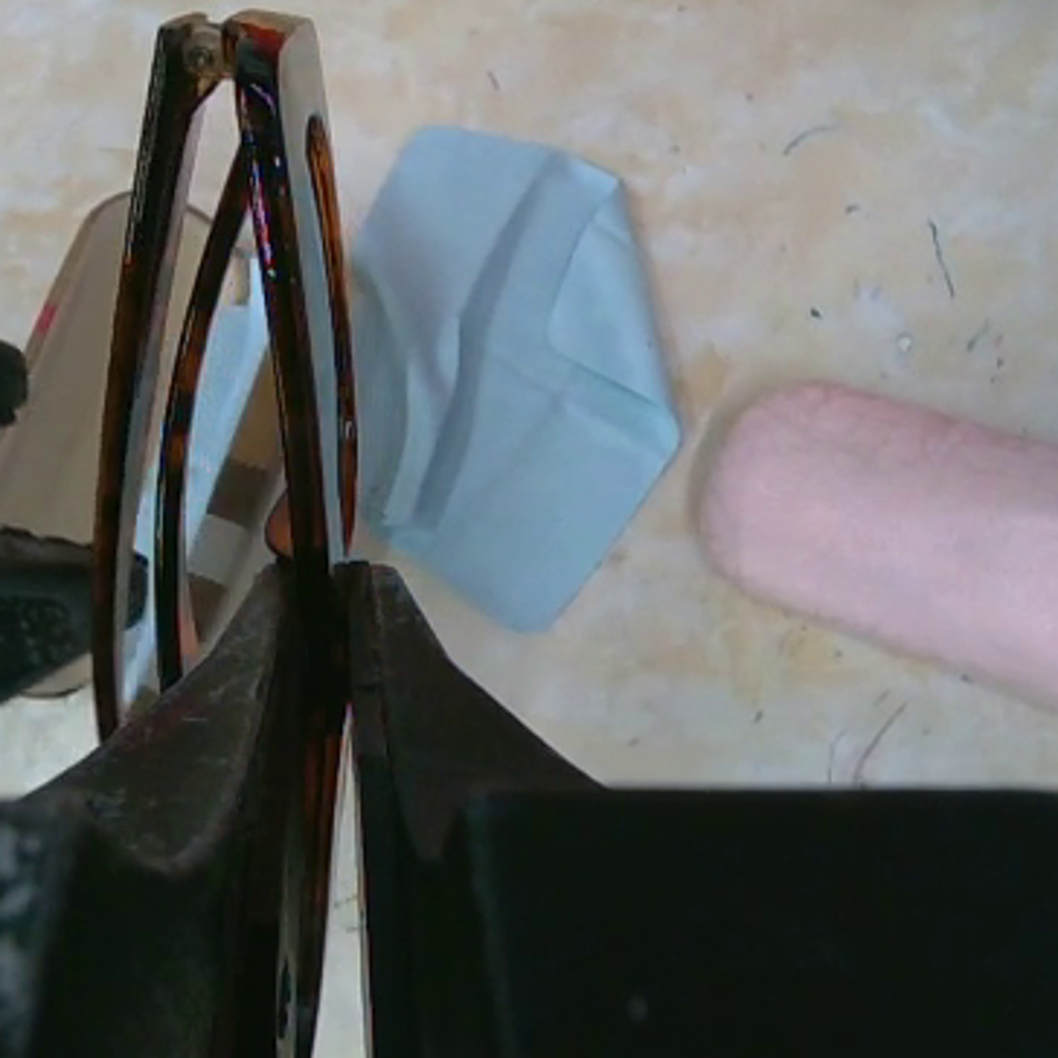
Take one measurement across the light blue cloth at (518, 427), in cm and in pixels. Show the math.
True span: about 15.9 cm
Edges: (506, 140), (527, 628)
Span in the image = sqrt((527 - 506)^2 + (628 - 140)^2) = 488 px
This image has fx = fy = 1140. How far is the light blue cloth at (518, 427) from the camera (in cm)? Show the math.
Depth = focal length * true span / span in the image = 1140 * 15.9 / 488 = 37.1 cm
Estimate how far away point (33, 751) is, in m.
0.360
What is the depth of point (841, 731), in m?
0.303
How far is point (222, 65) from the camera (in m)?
0.119
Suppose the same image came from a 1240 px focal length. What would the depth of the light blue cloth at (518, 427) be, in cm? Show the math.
Depth = focal length * true span / span in the image = 1240 * 15.9 / 488 = 40.4 cm
